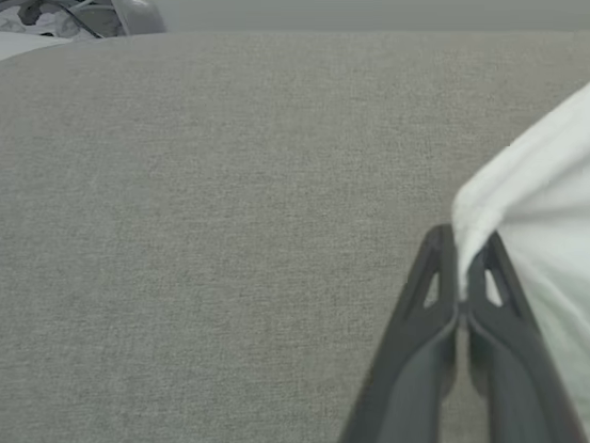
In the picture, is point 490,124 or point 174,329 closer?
point 174,329

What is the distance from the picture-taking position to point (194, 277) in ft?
0.938

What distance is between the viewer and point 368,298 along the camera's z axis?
25.8 centimetres

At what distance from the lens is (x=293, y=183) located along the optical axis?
30.9cm

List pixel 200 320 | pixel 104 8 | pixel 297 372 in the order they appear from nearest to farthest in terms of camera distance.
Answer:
1. pixel 297 372
2. pixel 200 320
3. pixel 104 8

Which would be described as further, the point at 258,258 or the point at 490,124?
the point at 490,124

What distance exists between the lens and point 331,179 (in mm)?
306

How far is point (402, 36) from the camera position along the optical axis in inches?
15.54

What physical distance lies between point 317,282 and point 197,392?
7.1 cm

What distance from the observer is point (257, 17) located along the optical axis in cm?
67.2

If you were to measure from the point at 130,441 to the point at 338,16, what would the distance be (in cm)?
54.3

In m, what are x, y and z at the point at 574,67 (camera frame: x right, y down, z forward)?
(0.200, -0.114, 0.341)

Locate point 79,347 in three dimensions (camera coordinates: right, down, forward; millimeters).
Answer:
(-97, 58, 277)

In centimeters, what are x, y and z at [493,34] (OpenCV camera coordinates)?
(15.3, -14.9, 38.4)

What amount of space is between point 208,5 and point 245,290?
1.648ft

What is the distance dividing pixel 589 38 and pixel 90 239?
0.374 meters

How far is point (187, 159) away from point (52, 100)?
12.4 cm

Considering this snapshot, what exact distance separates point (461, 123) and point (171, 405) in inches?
8.74

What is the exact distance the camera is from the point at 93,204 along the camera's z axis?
32.9cm

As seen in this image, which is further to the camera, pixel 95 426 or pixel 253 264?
pixel 253 264

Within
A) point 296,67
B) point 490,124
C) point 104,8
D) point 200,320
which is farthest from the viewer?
point 104,8

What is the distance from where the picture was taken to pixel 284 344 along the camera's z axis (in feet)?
0.835

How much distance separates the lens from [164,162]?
1.111 feet
